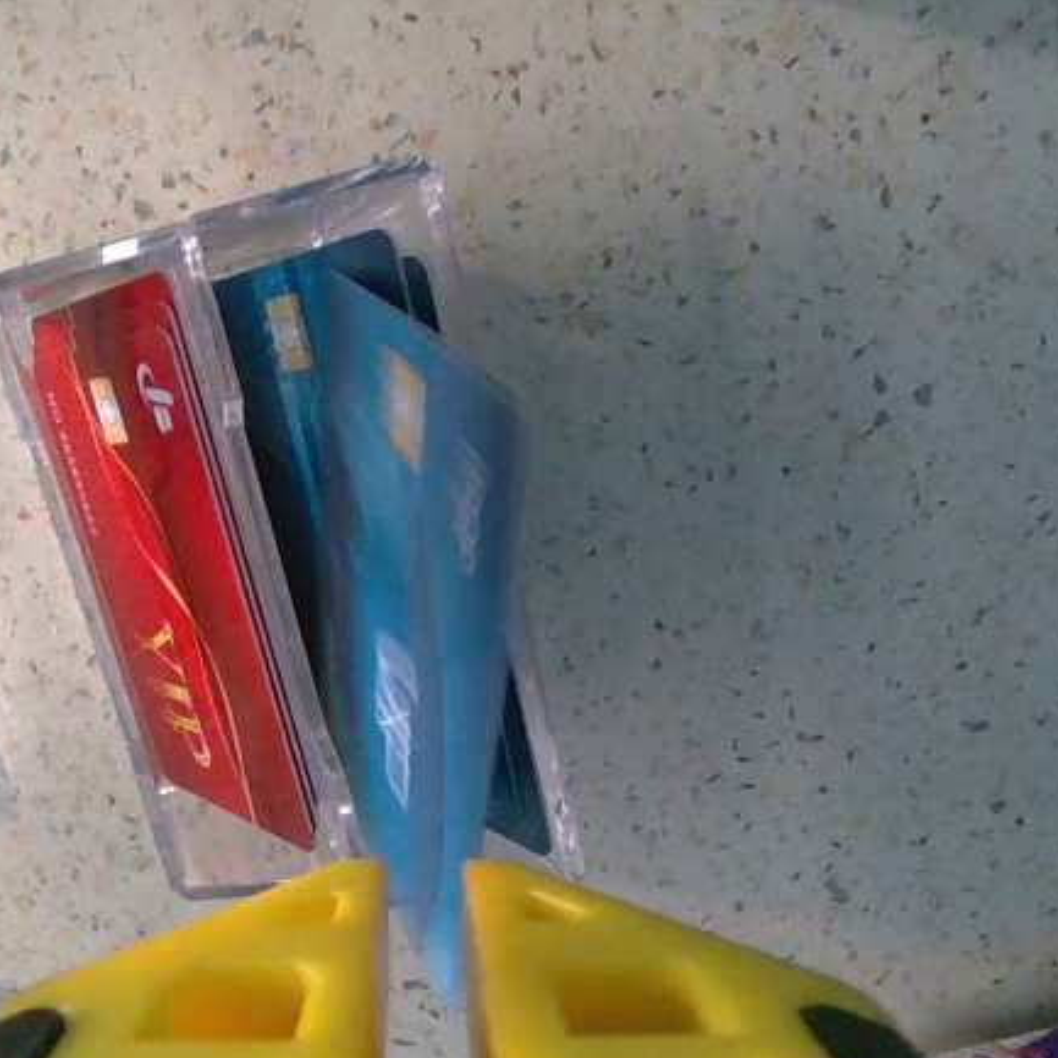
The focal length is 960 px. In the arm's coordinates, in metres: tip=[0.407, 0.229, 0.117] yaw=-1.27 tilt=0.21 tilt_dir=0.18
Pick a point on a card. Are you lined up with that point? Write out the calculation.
Card: at (123, 423)
Going straight down, the gripper lands at: (409, 595)
Gap right in the picture ≈ -0.045 m
Gap up in the picture ≈ 0.039 m
Picture right, in the arm's axes = (cos(yaw), sin(yaw)) = (cos(-1.27), sin(-1.27)) = (0.296, -0.955)
Picture up, in the arm's axes = (-sin(yaw), cos(yaw)) = (0.955, 0.296)
Move = gap right × picture right + gap up × picture up = -0.045 × (0.296, -0.955) + 0.039 × (0.955, 0.296) = (0.024, 0.055) m
Goal = tip + move = (0.407, 0.229) + (0.024, 0.055) = (0.431, 0.284) m
Distance to move = √(0.024² + 0.055²) = 0.060 m
Lined up (within 0.02 m)? 0.060 ≥ 0.02, so no
